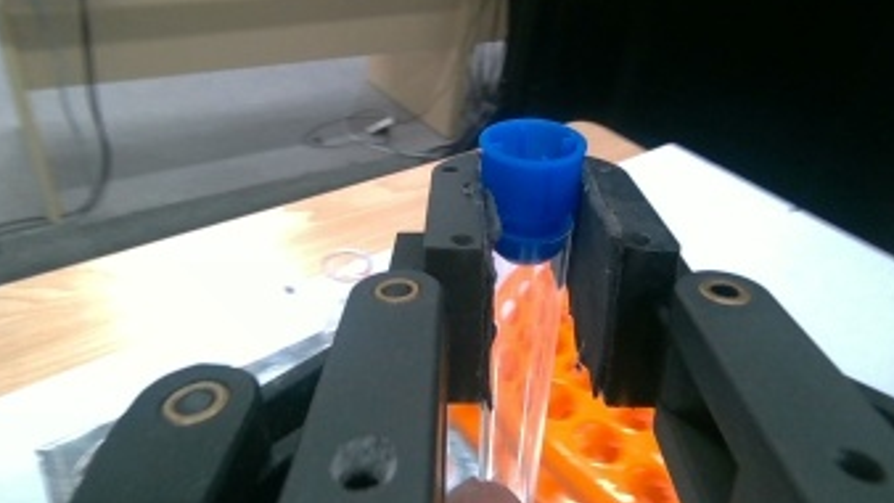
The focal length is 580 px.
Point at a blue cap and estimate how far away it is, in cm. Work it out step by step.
Position in the image: (548, 144)
Edge pixels: (490, 190), (580, 190)
Size in the image = 580 − 490 = 90 px
Actual size ≈ 1.6 cm
Distance from the camera = focal length × actual size ÷ size in the image = 580 × 1.6 ÷ 90 = 10.3 cm
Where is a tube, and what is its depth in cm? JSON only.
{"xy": [538, 226], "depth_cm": 10.0}
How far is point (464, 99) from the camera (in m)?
1.851
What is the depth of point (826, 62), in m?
0.974
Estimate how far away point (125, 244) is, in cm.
135.6
